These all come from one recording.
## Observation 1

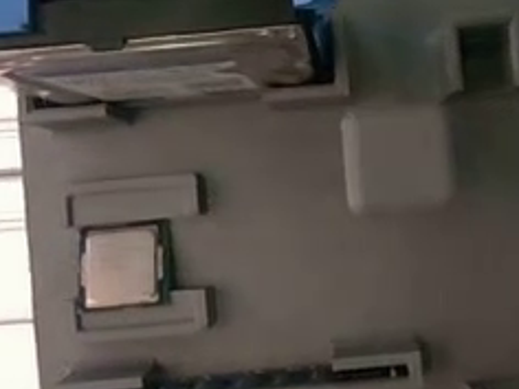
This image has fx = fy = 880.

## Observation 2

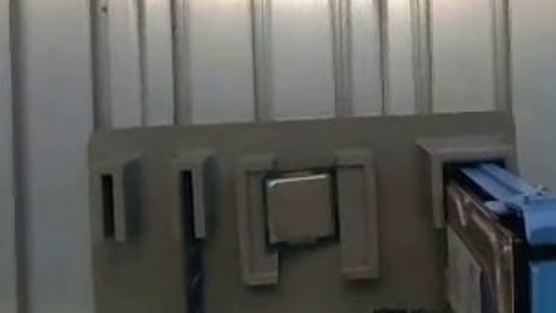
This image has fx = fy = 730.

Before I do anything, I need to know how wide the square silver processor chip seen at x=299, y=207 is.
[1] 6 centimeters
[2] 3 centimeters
[2]
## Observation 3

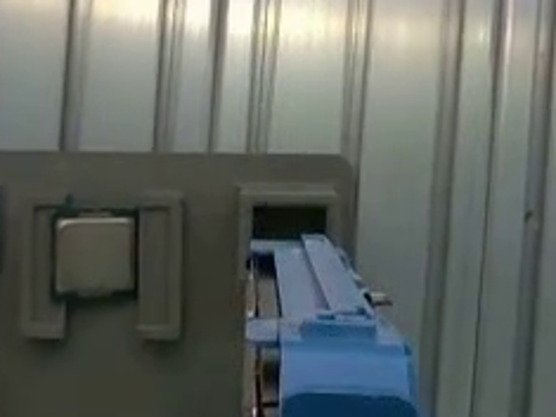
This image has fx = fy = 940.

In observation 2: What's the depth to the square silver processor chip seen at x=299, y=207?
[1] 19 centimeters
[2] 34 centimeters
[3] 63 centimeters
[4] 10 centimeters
[2]
